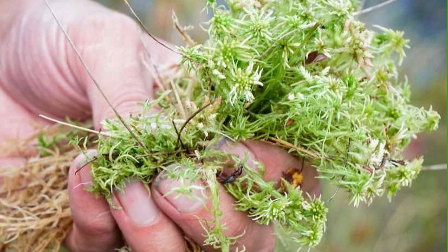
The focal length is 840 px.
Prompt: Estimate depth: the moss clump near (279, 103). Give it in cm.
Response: 26.3 centimeters.

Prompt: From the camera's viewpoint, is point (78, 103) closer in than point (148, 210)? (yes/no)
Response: No.

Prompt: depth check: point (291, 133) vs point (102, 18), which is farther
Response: Point (102, 18).

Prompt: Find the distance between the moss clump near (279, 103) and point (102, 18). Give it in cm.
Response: 11.0 centimeters.

